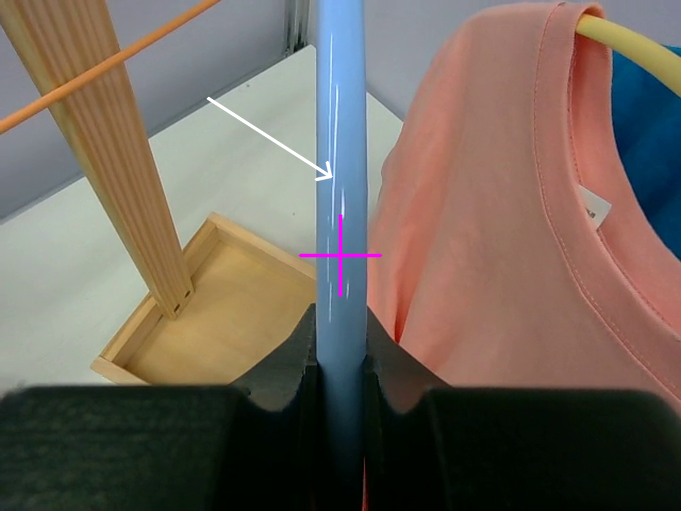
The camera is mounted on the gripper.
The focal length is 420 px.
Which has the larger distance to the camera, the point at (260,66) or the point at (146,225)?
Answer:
The point at (260,66).
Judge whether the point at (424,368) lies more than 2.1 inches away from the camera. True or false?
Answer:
True.
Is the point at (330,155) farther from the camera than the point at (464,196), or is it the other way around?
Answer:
The point at (464,196).
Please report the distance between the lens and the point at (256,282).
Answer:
About 22.9 inches.
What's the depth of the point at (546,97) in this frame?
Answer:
About 7.6 inches.
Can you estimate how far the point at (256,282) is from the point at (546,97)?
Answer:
About 18.0 inches.
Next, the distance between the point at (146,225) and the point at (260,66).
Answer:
About 22.0 inches.
